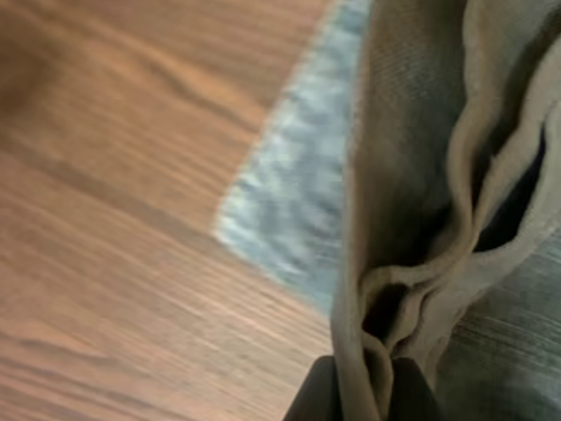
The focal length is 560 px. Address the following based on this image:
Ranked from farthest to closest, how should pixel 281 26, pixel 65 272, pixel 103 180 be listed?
pixel 65 272 > pixel 103 180 > pixel 281 26

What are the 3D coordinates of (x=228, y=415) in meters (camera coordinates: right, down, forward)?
(-0.026, 0.107, 0.304)

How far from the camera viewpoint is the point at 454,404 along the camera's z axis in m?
0.229

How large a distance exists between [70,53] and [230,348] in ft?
0.528

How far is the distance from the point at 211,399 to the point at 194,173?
122 millimetres

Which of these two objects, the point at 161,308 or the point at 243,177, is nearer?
the point at 243,177

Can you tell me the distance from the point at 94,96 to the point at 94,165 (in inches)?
1.31

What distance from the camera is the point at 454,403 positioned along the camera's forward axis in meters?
0.229

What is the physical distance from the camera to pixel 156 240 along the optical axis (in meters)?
0.286

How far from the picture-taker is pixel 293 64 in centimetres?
24.0

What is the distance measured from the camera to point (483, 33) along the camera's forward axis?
0.189m

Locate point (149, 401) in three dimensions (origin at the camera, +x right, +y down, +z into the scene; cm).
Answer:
(-6.9, 10.2, 31.7)

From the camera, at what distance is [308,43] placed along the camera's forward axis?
0.235m

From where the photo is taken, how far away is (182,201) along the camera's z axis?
0.276 m

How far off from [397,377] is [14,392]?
31.9cm

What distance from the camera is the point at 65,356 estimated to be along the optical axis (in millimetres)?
325

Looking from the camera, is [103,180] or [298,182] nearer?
[298,182]

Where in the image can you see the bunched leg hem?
(413, 249)
